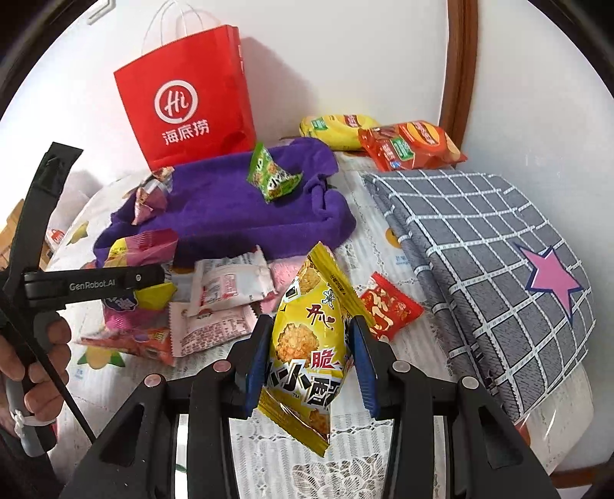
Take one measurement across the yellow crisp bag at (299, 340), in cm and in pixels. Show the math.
Actual span ≈ 3.6 cm
Opposite edges: (272, 331), (349, 359)
Apparent span = √((349 − 272)² + (359 − 331)²) = 82 px
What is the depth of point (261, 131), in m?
0.47
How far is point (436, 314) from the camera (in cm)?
17.8
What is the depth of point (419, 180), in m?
0.29
